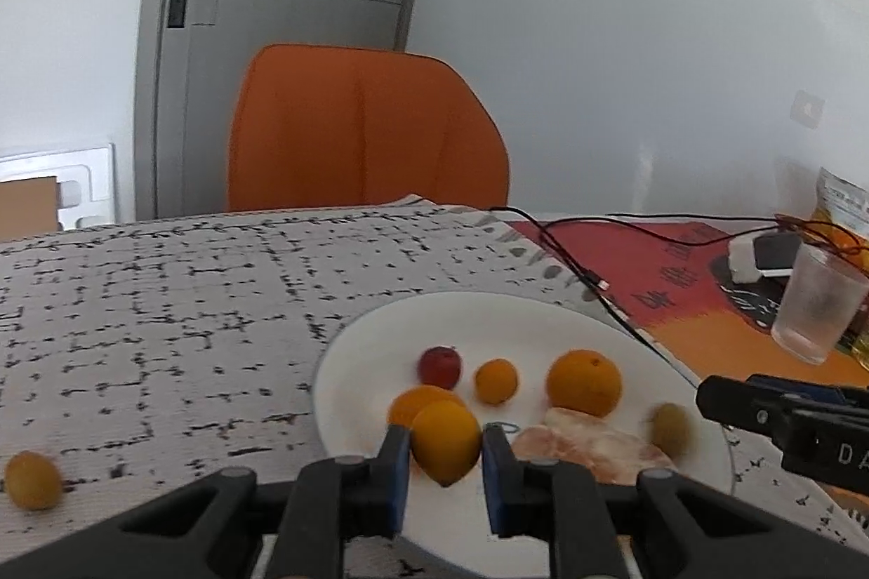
Input: In a right-to-left scan of the image, is the plastic cup met before or after the midpoint?
Output: before
Input: With a barrier placed midway between the small orange fruit at (584, 382) and the plastic cup, which side of it in the image, right or left, would the arm reach to grab the small orange fruit at (584, 382)?
Output: left
Input: After applying np.flipud to the image, which would appear higher, the plastic cup or the small orange fruit at (584, 382)?
Output: the small orange fruit
Input: If you guide a person facing the camera toward the small orange fruit at (584, 382) by clock directions, with 12 straight ahead, is it closer to 9 o'clock or 3 o'clock?
Output: 9 o'clock
Input: If pixel rows were numbered from the bottom of the photo upward, which of the plastic cup or the small orange fruit at (584, 382) would sit on a higher-numbered row?
Output: the plastic cup
